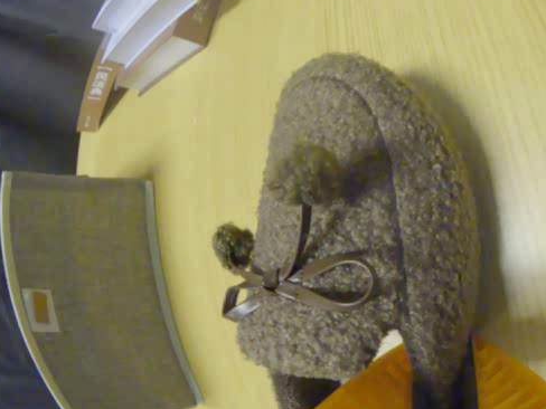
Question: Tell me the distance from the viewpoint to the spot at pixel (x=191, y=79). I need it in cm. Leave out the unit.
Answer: 36.7

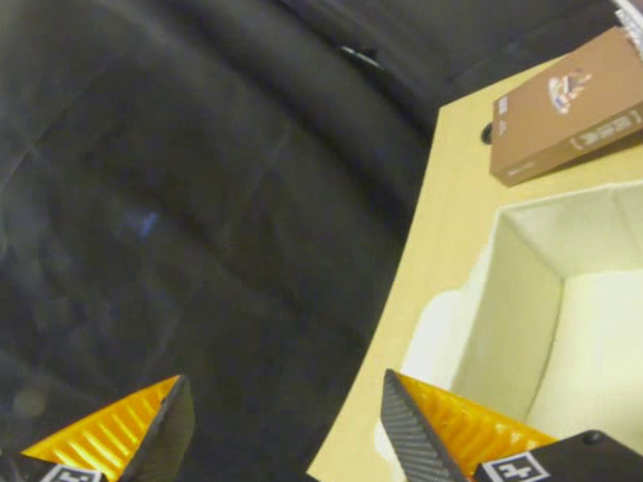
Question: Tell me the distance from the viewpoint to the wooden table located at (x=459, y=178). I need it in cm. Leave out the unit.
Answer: 67.0

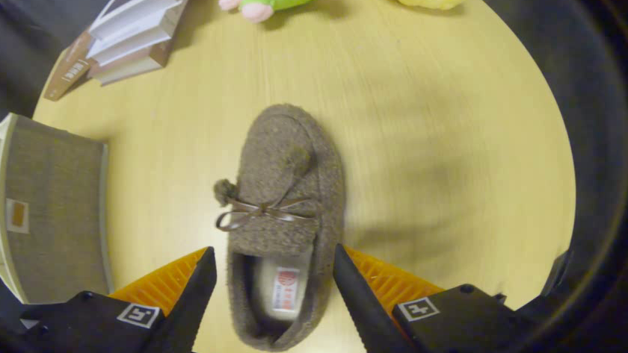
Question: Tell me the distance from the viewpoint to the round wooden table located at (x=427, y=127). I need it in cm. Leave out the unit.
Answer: 24.2

